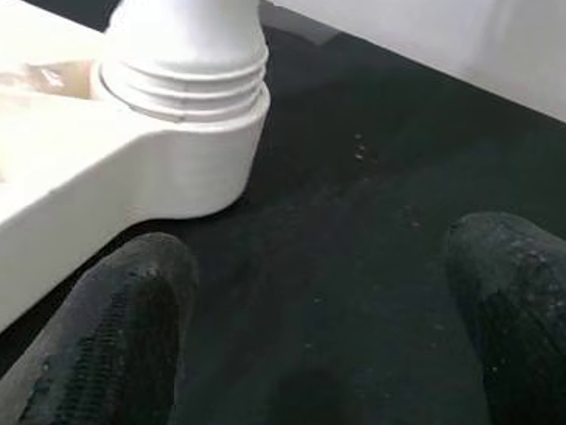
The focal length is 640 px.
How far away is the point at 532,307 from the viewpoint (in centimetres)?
7.4

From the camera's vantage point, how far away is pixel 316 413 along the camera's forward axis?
19.1cm

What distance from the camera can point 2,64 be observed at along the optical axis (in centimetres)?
20.1

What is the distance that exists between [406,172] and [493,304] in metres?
0.22

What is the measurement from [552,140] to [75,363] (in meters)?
0.34

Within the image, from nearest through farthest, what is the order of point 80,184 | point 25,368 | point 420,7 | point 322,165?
point 25,368 < point 80,184 < point 322,165 < point 420,7

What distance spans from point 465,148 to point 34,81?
218 mm

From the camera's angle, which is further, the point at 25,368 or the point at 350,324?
the point at 350,324

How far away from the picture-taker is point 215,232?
23.9 centimetres

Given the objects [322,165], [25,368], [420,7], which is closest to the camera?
[25,368]

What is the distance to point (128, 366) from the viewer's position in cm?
7.1

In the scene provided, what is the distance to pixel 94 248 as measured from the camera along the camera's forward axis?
0.20 m

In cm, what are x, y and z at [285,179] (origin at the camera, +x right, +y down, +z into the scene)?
(0.1, -1.4, 27.5)

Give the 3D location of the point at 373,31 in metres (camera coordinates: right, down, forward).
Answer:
(0.064, -0.126, 0.434)

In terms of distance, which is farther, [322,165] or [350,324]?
[322,165]

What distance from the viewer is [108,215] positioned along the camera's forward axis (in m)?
0.20

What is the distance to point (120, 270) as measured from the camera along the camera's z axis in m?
0.08

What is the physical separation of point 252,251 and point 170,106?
0.07 m

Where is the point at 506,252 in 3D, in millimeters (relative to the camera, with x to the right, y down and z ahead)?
(30, 5, 84)

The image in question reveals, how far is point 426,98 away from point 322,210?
0.14 m

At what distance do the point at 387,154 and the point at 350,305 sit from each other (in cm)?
10.7

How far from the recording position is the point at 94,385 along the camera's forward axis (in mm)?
66
